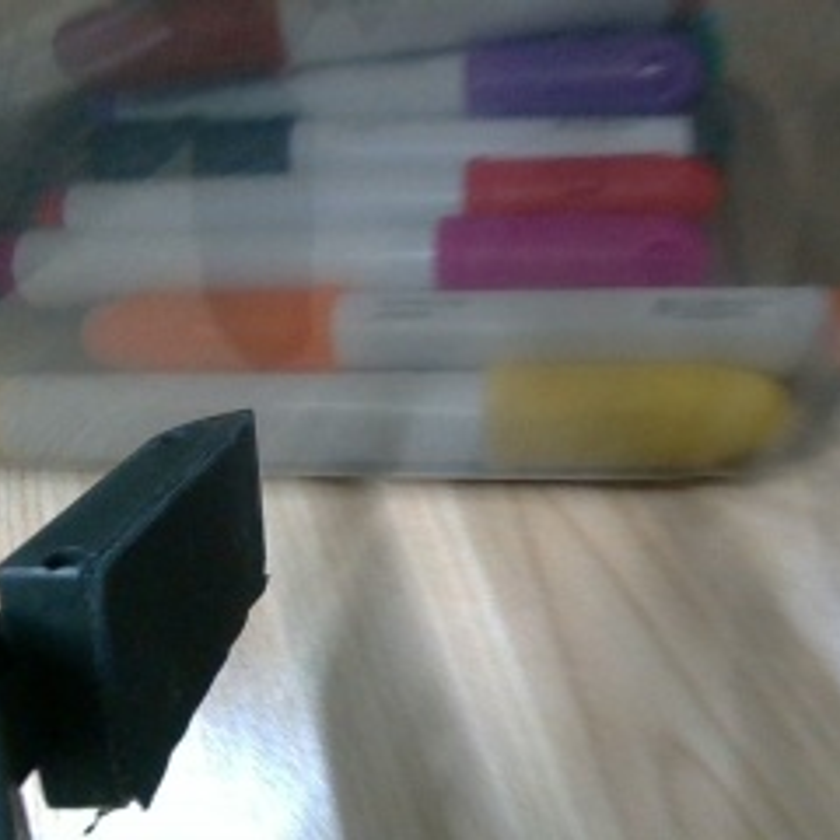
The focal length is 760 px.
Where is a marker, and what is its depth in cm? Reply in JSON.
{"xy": [533, 418], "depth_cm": 12.2}
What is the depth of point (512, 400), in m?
0.122
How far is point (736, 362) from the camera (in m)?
0.122
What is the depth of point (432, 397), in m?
0.125
